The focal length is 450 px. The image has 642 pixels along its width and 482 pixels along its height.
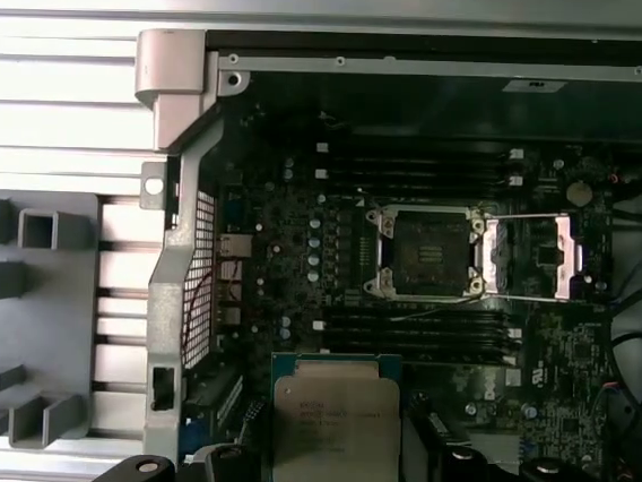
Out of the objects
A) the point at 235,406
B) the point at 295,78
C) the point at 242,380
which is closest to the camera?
the point at 295,78

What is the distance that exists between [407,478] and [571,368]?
27.7 centimetres

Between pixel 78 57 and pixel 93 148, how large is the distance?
81mm

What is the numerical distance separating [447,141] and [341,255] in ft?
0.403

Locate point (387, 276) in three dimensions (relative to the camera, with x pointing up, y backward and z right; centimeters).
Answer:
(-2.8, -35.3, 5.2)

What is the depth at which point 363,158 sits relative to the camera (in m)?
0.357

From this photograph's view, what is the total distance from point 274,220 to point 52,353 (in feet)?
0.719

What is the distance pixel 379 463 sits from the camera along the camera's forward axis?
151 mm

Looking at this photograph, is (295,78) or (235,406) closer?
(295,78)

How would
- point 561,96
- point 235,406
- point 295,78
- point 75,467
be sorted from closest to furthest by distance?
point 295,78 → point 561,96 → point 235,406 → point 75,467

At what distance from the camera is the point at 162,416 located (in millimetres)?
204

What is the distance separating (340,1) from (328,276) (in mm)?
235

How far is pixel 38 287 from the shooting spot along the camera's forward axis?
14.54 inches

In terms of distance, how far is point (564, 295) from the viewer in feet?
1.012

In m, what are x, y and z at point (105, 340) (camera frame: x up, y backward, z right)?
(-0.084, -0.374, -0.183)

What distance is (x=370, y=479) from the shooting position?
0.151 metres

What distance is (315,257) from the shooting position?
0.350 m

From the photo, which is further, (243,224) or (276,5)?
(276,5)

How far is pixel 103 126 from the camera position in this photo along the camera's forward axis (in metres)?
0.378

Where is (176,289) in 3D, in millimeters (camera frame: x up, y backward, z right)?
(-22, -205, -67)

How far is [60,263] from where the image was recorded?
0.370 metres

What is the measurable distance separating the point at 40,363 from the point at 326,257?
0.257m
